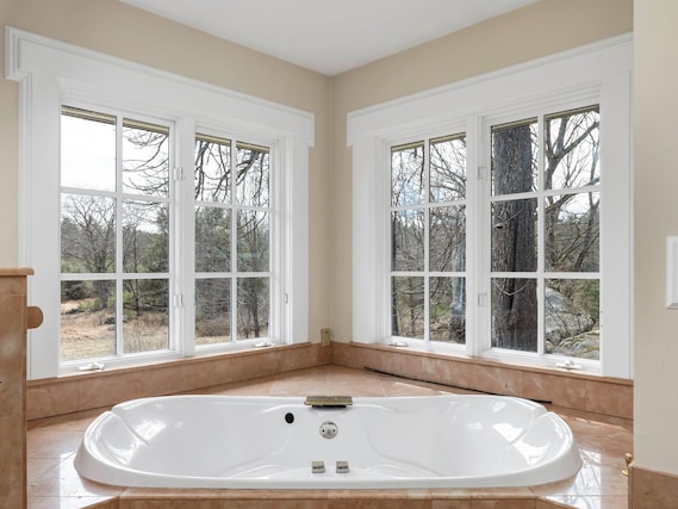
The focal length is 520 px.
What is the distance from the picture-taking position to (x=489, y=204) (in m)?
2.82

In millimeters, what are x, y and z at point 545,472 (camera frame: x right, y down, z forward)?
(647, 685, 1654)

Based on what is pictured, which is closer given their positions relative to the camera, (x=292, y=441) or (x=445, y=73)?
(x=292, y=441)

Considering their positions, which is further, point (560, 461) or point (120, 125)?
point (120, 125)

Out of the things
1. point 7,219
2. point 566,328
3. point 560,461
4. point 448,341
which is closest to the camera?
point 560,461

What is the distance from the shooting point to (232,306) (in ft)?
10.1

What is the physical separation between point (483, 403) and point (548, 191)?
1.07 m

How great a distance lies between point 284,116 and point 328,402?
175 cm

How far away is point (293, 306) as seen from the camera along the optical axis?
10.8 feet

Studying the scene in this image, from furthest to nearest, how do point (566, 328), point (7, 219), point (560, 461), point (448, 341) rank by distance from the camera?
point (448, 341) > point (566, 328) > point (7, 219) > point (560, 461)

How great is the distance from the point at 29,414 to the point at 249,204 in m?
1.59

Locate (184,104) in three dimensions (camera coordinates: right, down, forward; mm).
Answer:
(-817, -791, 2757)

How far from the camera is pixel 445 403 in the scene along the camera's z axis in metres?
2.46

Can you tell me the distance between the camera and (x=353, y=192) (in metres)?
3.39

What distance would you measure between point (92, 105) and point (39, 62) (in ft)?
1.02

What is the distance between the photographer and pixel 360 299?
3345 mm

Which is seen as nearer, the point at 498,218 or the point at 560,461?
the point at 560,461

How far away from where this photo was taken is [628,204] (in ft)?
7.44

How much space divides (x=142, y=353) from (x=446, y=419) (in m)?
1.55

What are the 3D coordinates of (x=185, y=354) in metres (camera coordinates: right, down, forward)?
(-0.83, 0.54, 2.81)

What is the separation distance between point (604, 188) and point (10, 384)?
236 cm

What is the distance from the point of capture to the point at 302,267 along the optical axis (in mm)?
3345

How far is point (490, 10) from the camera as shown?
2.63 m
